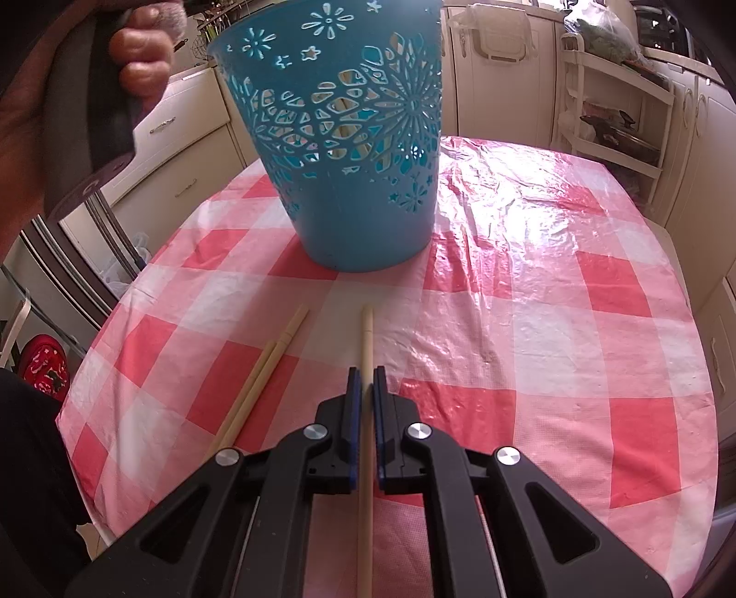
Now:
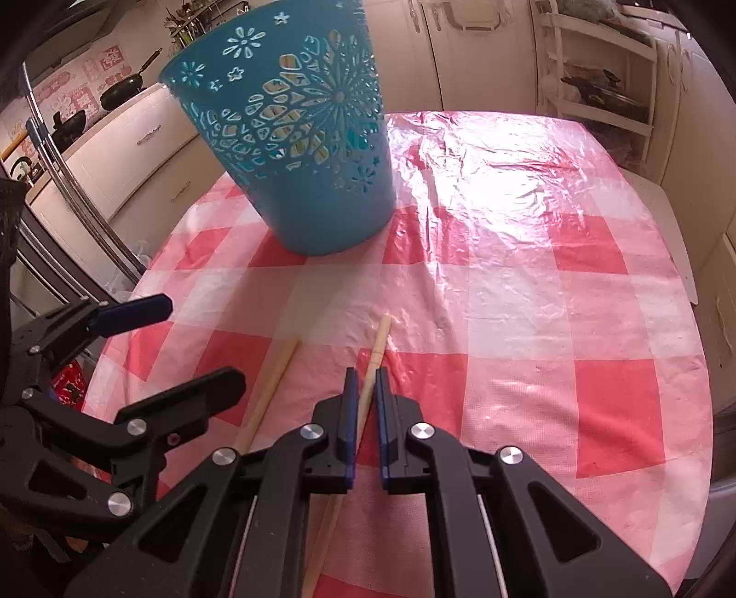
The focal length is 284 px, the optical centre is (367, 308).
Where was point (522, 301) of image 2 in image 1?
[562, 339]
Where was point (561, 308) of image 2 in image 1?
[597, 347]
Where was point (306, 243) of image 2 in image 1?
[341, 257]
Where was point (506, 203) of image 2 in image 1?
[542, 239]
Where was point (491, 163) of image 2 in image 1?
[525, 196]
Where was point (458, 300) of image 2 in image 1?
[504, 334]
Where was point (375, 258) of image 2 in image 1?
[415, 282]
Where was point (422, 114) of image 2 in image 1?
[452, 138]
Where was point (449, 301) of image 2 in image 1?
[495, 334]
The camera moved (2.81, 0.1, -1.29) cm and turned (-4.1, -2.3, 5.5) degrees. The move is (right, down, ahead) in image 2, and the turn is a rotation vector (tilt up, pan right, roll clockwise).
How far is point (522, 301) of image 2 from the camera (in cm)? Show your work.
Same point in image 1: (562, 339)
Lens distortion: too large to triangulate
Estimated depth: about 13.3 cm
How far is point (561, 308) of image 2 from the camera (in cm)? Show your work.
Same point in image 1: (597, 347)
Lens distortion: too large to triangulate
Estimated depth: about 12.4 cm
